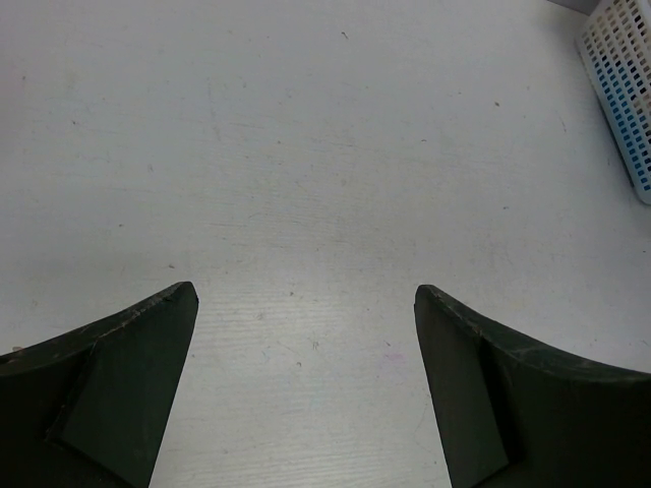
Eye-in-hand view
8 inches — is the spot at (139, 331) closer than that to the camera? yes
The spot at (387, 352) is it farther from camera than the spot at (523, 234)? no
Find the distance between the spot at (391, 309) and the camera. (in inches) 13.9 inches
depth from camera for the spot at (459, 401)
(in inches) 4.1 inches
